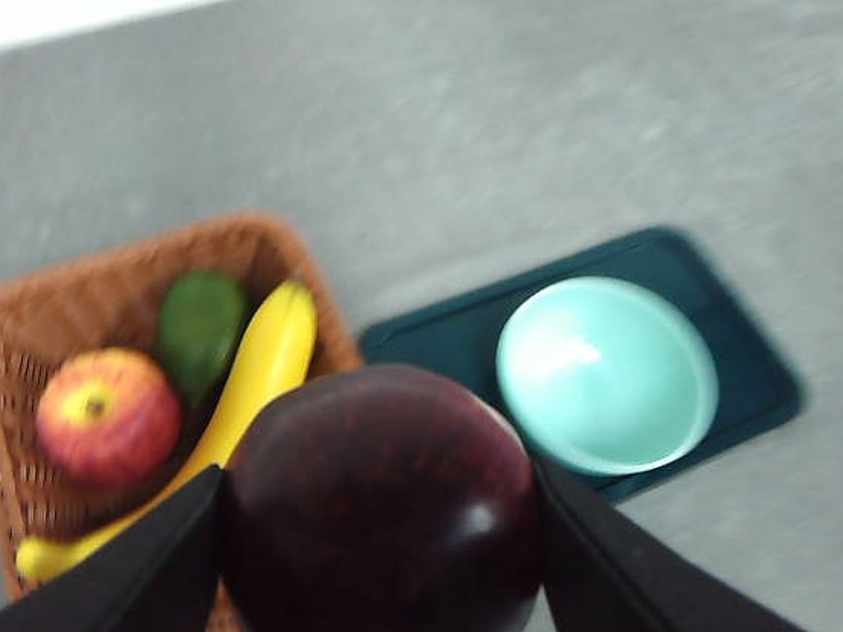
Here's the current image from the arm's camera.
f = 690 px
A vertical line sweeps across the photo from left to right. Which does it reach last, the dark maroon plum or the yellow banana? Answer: The dark maroon plum.
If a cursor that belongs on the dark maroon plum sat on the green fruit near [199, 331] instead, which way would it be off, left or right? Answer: Left.
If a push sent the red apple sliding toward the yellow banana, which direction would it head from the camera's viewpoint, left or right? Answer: Right.
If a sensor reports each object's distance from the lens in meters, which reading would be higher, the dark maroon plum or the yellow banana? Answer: The yellow banana.
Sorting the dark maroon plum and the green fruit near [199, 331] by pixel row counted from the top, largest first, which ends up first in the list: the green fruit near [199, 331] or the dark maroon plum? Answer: The dark maroon plum.
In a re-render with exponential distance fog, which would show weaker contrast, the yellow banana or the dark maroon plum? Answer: The yellow banana.
